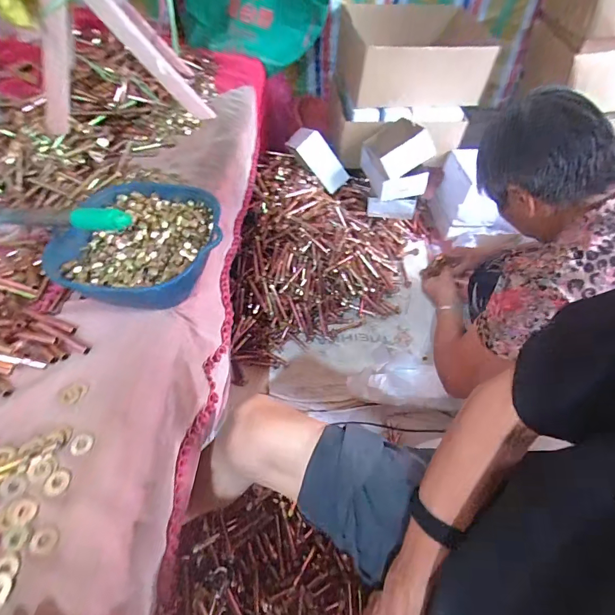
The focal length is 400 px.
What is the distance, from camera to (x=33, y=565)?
1.241 feet

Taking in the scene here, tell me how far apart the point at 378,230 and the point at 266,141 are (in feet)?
1.417

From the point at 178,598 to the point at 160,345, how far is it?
46.1cm

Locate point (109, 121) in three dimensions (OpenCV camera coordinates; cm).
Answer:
(-42.6, -40.0, 85.6)

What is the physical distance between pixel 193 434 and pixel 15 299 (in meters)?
0.324

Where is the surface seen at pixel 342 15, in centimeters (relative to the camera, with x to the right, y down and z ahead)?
(10.7, -89.5, 122.2)

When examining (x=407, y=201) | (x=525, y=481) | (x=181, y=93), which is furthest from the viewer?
(x=407, y=201)

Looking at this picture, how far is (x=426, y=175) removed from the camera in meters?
1.087

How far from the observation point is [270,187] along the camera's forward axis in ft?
3.585

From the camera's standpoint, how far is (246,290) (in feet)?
3.449

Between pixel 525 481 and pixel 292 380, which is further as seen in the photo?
pixel 292 380

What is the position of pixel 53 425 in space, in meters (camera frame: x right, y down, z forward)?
(-0.299, 0.139, 0.470)

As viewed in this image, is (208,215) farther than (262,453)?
Yes

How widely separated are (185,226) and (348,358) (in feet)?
1.950

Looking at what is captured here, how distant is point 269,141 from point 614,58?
0.943 meters

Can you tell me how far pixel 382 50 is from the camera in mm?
1008

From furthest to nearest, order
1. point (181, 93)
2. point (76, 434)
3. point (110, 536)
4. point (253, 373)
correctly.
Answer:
1. point (253, 373)
2. point (181, 93)
3. point (76, 434)
4. point (110, 536)

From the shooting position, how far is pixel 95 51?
1.038m

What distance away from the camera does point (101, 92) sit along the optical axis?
0.887 meters

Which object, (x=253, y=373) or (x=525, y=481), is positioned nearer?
(x=525, y=481)

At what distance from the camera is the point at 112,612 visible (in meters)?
0.365

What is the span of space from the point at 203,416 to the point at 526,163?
65.1 centimetres

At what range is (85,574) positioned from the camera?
1.237ft
